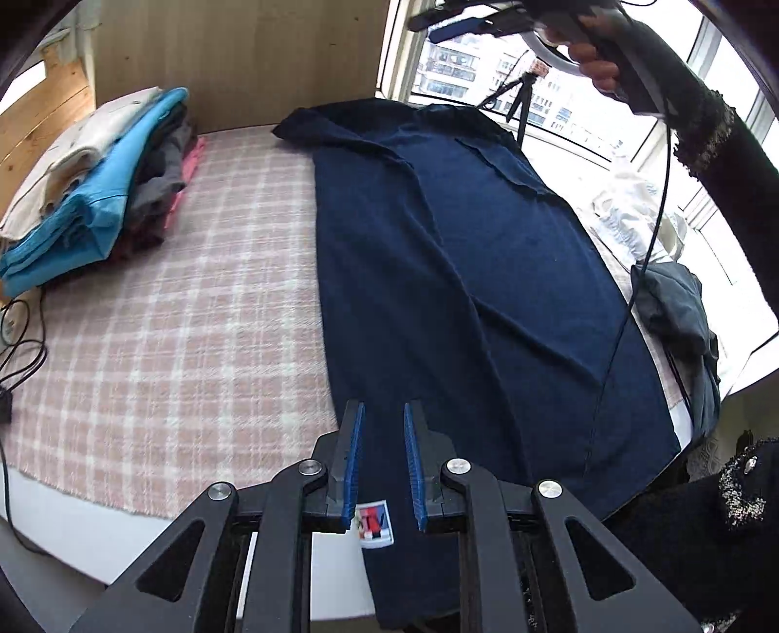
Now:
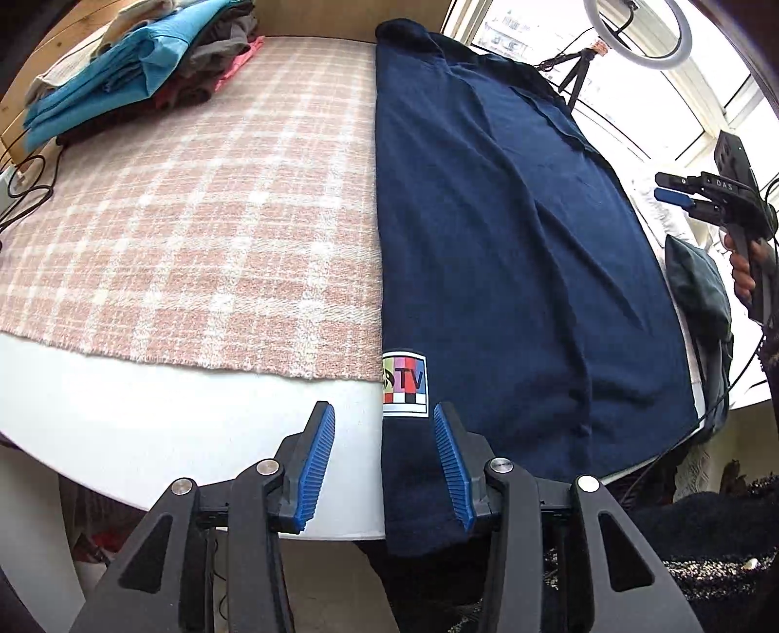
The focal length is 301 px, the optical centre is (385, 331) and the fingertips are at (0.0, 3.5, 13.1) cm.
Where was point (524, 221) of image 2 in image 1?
[467, 335]
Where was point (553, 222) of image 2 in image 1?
[499, 320]
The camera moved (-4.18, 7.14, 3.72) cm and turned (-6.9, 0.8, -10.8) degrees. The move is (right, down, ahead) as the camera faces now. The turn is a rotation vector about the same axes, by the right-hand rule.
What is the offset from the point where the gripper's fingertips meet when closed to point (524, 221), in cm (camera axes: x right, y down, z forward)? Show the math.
In image 1: (467, 335)
Lens distortion: too large to triangulate
Depth by eye ~ 20.1 cm
Right of the camera ~ 10.6 cm
Down from the camera ~ -8.4 cm
From the fingertips = (right, down, depth) - fingertips = (10.6, -8.4, 20.1) - (0.0, 3.5, 13.1) = (10.6, -11.9, 7.0) cm
Would the fingertips close on that exact spot? no
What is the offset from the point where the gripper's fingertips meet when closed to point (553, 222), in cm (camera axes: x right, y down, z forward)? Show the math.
In image 1: (499, 320)
Lens distortion: too large to triangulate
Depth by eye ~ 21.6 cm
Right of the camera ~ 14.4 cm
Down from the camera ~ -9.4 cm
From the fingertips = (right, down, depth) - fingertips = (14.4, -9.4, 21.6) - (0.0, 3.5, 13.1) = (14.4, -12.9, 8.5) cm
Would the fingertips close on that exact spot? no
